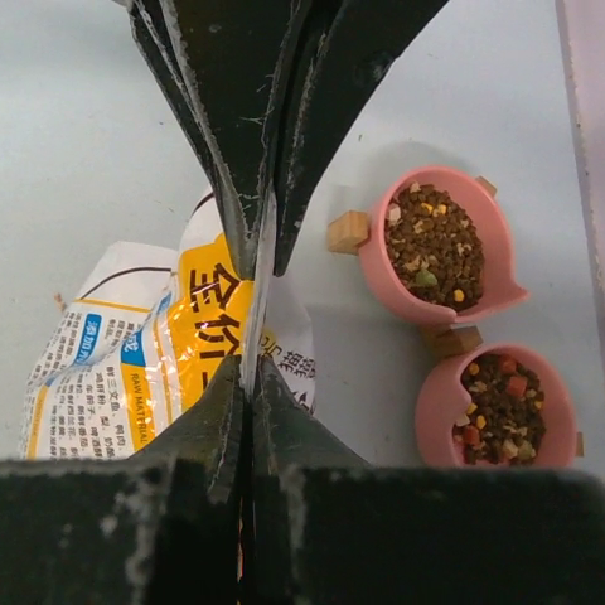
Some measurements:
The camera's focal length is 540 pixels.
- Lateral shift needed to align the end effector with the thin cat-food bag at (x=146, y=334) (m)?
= left by 0.035
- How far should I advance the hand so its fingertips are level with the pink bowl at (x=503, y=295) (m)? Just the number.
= 0.194
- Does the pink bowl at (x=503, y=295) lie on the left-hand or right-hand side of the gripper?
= right
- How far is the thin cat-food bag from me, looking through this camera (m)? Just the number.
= 0.187
